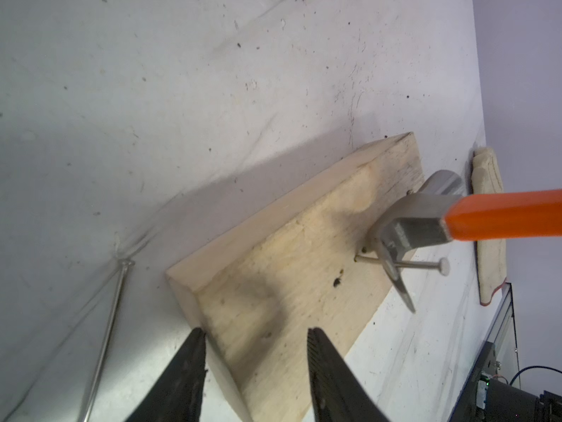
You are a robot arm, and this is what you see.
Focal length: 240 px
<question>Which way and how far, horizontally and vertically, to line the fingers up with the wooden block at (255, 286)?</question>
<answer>left: 0.1in / up: 0.6in</answer>
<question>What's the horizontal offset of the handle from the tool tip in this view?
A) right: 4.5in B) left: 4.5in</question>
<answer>A) right: 4.5in</answer>
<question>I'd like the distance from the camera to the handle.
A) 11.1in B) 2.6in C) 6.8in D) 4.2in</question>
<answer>D) 4.2in</answer>
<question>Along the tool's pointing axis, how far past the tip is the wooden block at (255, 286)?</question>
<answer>0.4in</answer>
